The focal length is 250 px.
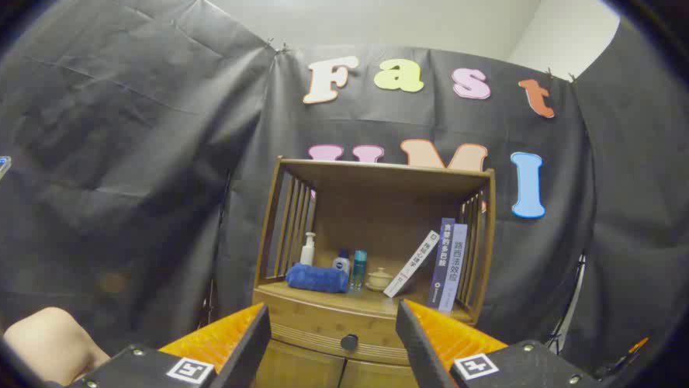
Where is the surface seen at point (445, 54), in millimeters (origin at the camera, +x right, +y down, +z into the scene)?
(578, -919, 1158)

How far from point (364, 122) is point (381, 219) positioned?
0.507 metres

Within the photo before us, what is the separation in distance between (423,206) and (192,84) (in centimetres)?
106.2

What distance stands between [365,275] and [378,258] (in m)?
0.087

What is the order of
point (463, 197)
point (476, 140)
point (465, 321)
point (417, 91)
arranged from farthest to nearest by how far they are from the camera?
point (417, 91) → point (476, 140) → point (463, 197) → point (465, 321)

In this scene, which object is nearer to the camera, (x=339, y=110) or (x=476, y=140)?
(x=476, y=140)

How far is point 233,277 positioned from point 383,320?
0.667 meters

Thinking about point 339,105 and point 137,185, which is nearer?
point 137,185

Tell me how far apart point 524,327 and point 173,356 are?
1142mm

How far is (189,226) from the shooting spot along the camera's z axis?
803mm

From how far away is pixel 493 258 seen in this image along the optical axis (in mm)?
804

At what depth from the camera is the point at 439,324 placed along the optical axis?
11.1cm

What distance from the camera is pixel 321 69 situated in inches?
49.19

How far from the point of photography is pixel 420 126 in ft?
3.392

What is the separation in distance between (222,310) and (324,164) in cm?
79.4

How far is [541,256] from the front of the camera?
0.754m

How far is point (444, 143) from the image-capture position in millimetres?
986

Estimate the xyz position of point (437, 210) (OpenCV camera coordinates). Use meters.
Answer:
(0.335, 0.065, 0.873)

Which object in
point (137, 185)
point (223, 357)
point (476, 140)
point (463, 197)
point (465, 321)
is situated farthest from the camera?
point (476, 140)

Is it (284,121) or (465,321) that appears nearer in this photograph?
(465,321)

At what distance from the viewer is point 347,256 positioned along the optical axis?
854 mm

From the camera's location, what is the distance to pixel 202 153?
2.800 ft

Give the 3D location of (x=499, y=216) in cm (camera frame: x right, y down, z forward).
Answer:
(59.7, 8.8, 84.7)
